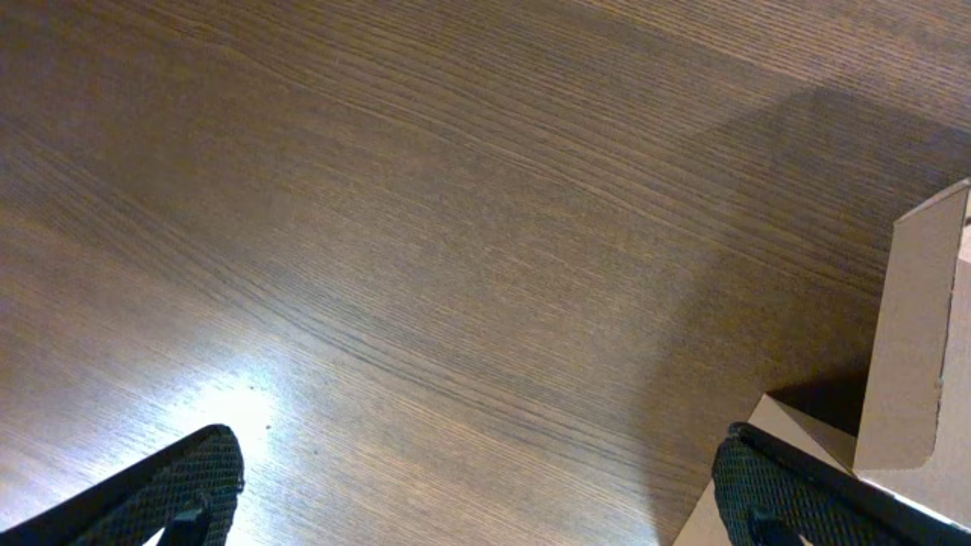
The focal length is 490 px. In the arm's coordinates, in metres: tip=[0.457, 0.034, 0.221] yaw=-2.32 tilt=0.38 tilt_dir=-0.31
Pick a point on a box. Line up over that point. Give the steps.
Box: pixel (912, 460)
Going straight down, the gripper lands at: (546, 288)
Gap right in the image ≈ 0.142 m
Gap up in the image ≈ -0.043 m
Image right, in the arm's axes = (cos(yaw), sin(yaw)) = (cos(-2.32), sin(-2.32)) = (-0.681, -0.732)
Image up, in the arm's axes = (-sin(yaw), cos(yaw)) = (0.732, -0.681)
Move = gap right · image right + gap up · image up = 0.142 · (-0.681, -0.732) + (-0.043) · (0.732, -0.681) = (-0.128, -0.075) m
Target = tip + move = (0.457, 0.034) + (-0.128, -0.075) = (0.329, -0.041) m
Distance to move = √((-0.128)² + (-0.075)²) = 0.148 m
Lined up before the move (within 0.02 m)? 0.148 ≥ 0.02, so no
